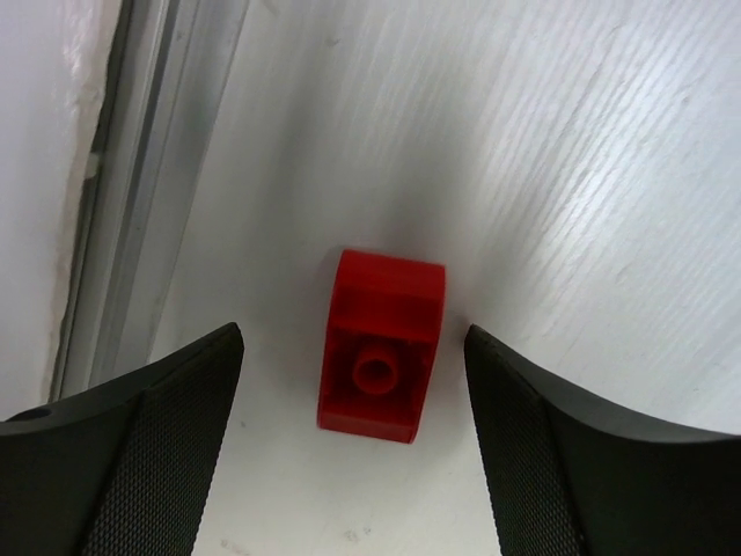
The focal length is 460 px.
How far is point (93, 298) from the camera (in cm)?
15.8
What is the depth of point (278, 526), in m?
0.189
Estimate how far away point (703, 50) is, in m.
0.115
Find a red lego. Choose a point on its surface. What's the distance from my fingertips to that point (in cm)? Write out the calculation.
Where the fingertips would meet: at (351, 335), depth: about 14.9 cm
Red lego: at (384, 323), depth: about 12.7 cm
Ahead = object depth - fingertip depth = 12.7 - 14.9 = -2.2 cm
Right of the fingertips: about 1.0 cm
Down from the fingertips: about -0.6 cm
Straight-line distance = sqrt(ahead^2 + right^2 + down^2) = sqrt((-2.2)^2 + 1.0^2 + (-0.6)^2) = 2.5 cm
